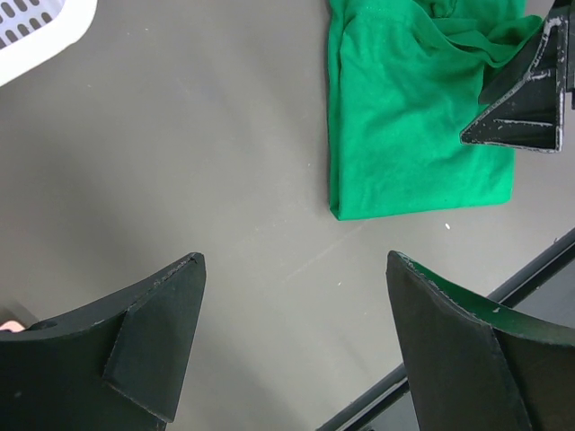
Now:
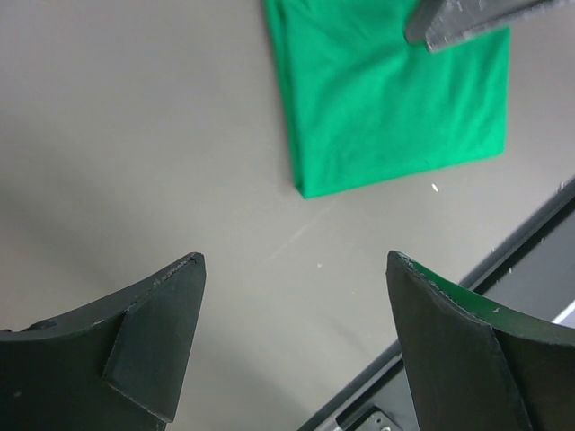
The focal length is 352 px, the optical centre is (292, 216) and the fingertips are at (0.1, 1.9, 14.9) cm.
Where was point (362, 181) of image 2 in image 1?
[390, 211]
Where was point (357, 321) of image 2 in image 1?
[365, 343]
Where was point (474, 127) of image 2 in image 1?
[486, 175]
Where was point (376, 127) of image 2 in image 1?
[406, 166]
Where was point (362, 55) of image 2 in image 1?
[399, 106]
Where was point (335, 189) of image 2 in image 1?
[366, 214]
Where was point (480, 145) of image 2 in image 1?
[490, 192]
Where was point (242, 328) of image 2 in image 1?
[258, 339]
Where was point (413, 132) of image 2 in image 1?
[436, 173]
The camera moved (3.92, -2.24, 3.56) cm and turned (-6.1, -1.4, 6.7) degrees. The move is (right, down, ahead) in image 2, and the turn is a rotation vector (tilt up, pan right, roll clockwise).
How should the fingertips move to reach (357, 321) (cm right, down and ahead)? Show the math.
In image 1: (365, 343)
Lens distortion: small
Corrected for the turn = (365, 343) rotated by (6.1, 1.4, -6.7) degrees = (383, 293)
Shift in y = 293 - 321 = -28 px
Pixels from centre = 293 - 216 = 77 px
Depth = (focal length · move down - pixels from centre · move ahead) / shift = (352 · (-2.24) - 77 · 3.56) / (-28) = (-788.48 - 274.12) / (-28) = -1062.6 / (-28) = 37.9 cm
Right of the camera = (x - centre x) · depth / focal length = (357 - 292) · 37.9 / 352 = 7.0 cm
Down from the camera = (y - centre y) · depth / focal length = (321 - 216) · 37.9 / 352 = 11.3 cm
From the fingertips = (right, down, depth) - fingertips = (7.0, 11.3, 37.9) - (0.1, 1.9, 14.9) = (6.9, 9.4, 23.0) cm
If I closed now, would that point be between the fingertips? no
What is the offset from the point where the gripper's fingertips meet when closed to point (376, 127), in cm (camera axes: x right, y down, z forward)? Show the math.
In image 1: (406, 166)
Lens distortion: small
Corrected for the turn = (406, 166) rotated by (6.1, 1.4, -6.7) degrees = (409, 113)
Shift in x = 409 - 376 = 33 px
Pixels from centre = 409 - 292 = 117 px
Depth = (focal length · move right - pixels from centre · move ahead) / shift = (352 · 3.92 - 117 · 3.56) / 33 = (1379.84 - 416.52) / 33 = 963.32 / 33 = 29.2 cm
Right of the camera ≈ 7.1 cm
Down from the camera ≈ -7.3 cm
From the fingertips = (right, down, depth) - fingertips = (7.1, -7.3, 29.2) - (0.1, 1.9, 14.9) = (7.0, -9.2, 14.3) cm
If I closed now, would that point be between the fingertips? no
